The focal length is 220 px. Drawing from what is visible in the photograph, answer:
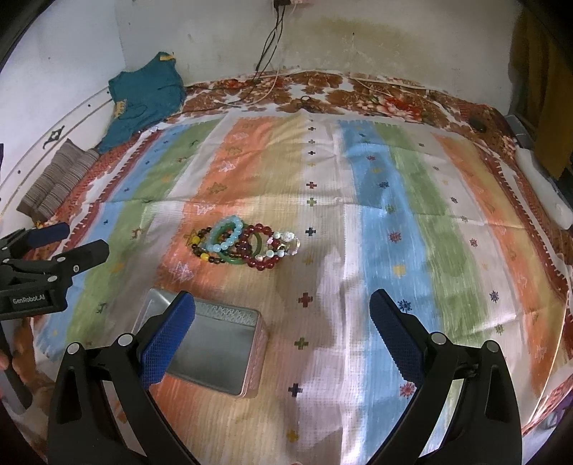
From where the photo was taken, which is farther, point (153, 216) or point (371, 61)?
point (371, 61)

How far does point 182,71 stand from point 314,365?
130.4cm

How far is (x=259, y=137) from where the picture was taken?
0.540m

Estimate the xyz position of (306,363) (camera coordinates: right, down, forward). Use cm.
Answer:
(2.3, 14.5, 21.6)

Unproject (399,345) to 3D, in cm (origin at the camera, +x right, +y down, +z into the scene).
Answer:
(4.8, 4.7, 7.5)

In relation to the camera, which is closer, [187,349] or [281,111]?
[187,349]

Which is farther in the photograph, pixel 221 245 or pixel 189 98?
pixel 189 98

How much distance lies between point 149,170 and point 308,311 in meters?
0.537

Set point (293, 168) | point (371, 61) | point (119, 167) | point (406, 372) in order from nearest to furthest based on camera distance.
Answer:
point (406, 372) < point (293, 168) < point (119, 167) < point (371, 61)

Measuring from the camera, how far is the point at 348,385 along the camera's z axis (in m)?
0.200

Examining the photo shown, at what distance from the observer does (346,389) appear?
7.72 inches

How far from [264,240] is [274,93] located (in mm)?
681

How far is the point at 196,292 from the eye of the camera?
294 mm

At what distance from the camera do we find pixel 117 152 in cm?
61.3

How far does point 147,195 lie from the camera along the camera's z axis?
429mm

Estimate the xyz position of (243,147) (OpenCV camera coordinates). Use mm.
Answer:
(-107, -218, 517)

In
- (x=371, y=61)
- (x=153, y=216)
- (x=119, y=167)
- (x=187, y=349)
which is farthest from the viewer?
(x=371, y=61)

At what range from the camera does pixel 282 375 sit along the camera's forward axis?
0.692ft

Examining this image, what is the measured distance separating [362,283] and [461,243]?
0.227m

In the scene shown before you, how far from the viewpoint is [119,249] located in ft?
1.110

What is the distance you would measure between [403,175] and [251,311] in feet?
1.383

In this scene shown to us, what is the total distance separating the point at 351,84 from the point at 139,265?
3.063 ft

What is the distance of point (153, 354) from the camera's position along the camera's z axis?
0.209 ft
